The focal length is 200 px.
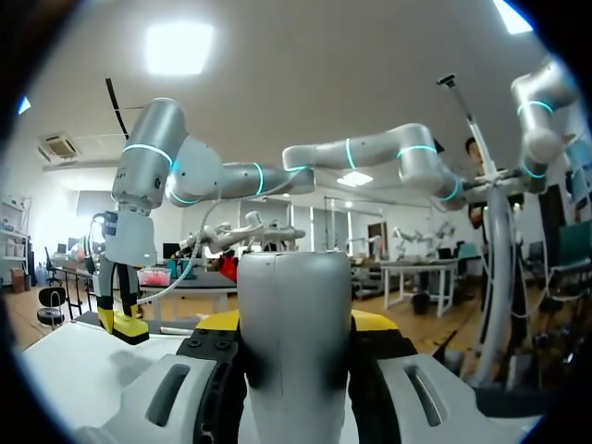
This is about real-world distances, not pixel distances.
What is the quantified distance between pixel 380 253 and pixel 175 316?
4979 millimetres

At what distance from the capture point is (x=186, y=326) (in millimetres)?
394

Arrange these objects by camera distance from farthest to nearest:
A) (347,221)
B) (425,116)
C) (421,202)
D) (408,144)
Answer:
1. (347,221)
2. (421,202)
3. (425,116)
4. (408,144)

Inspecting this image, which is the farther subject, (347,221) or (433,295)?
(347,221)

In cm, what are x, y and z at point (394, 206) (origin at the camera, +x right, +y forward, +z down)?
(252.1, 482.3, -59.2)

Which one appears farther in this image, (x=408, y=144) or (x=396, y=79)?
(x=396, y=79)

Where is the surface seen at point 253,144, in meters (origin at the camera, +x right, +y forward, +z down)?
(-0.732, 2.823, -1.321)

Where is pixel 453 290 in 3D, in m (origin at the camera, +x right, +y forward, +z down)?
(3.009, 2.843, 1.222)

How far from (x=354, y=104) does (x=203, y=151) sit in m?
2.255

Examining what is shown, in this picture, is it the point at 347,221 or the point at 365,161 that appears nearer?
the point at 365,161

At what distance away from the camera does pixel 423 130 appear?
16.46 inches

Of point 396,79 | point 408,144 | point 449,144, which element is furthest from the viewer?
point 449,144

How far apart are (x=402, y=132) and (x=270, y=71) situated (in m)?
1.731

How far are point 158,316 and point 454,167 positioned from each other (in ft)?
17.449

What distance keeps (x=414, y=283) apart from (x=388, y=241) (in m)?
1.898

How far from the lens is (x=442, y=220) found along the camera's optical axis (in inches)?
123.11

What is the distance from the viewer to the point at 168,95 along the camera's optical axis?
4.753 feet

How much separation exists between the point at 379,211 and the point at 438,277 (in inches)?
116.69

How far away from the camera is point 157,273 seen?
100.3cm

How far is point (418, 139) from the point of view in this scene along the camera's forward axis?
42.0cm

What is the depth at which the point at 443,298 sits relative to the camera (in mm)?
2215

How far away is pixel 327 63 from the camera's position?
1354 millimetres

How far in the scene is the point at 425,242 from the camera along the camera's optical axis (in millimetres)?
3124
